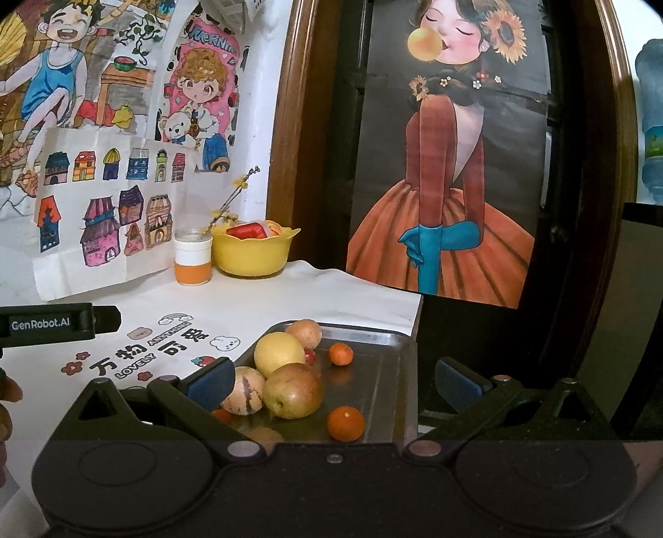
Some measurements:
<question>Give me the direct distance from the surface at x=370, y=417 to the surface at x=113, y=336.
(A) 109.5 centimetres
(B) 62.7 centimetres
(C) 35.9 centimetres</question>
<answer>C</answer>
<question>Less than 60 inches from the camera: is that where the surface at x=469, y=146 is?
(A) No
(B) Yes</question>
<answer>B</answer>
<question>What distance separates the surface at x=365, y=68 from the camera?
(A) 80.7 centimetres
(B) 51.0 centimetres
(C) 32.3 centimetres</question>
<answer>A</answer>
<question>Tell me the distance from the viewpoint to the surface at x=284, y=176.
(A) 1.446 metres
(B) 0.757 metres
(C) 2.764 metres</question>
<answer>B</answer>
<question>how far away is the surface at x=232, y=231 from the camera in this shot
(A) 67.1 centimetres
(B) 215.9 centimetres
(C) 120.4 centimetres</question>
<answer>A</answer>
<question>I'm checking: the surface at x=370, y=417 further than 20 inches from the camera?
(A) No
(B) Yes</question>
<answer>A</answer>
